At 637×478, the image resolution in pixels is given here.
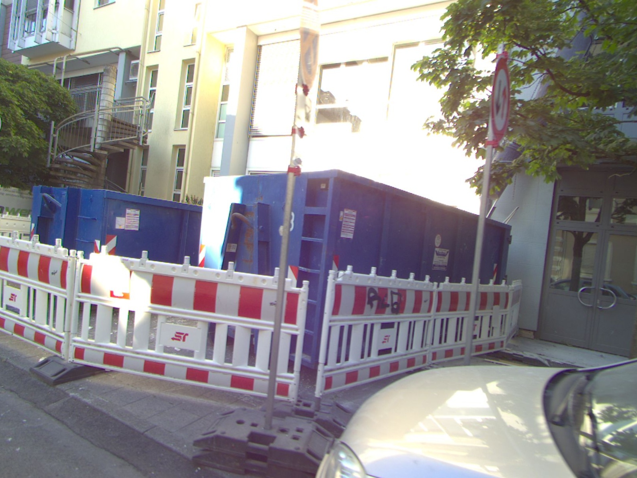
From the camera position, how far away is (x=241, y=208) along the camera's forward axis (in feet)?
15.4

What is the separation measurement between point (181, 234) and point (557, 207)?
740 centimetres

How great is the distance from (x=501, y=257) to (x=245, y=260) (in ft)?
16.8

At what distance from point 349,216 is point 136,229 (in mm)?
3370

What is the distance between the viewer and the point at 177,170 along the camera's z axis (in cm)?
1371

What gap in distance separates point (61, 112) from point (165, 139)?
3069 mm

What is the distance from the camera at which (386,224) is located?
15.0 ft

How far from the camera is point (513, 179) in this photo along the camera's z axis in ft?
17.3

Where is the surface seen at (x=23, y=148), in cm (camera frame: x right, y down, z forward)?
(-767, -225, 1013)

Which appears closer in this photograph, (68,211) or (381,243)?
(381,243)

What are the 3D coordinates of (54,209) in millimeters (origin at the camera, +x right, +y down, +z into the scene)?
(-4152, -441, 6122)

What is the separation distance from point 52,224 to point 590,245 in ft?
77.5

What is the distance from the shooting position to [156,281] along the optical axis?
3291 mm

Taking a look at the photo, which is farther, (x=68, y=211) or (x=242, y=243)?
(x=68, y=211)

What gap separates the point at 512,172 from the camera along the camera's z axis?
488cm

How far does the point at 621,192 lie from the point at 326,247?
701 centimetres

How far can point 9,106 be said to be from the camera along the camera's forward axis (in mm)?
10279

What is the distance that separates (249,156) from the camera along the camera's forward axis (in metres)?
13.1

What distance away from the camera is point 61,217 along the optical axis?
18.1 feet

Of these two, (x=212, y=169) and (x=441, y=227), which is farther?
(x=212, y=169)

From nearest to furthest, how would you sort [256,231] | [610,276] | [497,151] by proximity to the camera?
1. [497,151]
2. [256,231]
3. [610,276]

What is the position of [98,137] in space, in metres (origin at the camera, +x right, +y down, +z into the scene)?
(-6.62, -2.94, 11.78)

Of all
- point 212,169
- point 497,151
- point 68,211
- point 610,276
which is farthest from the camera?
point 212,169
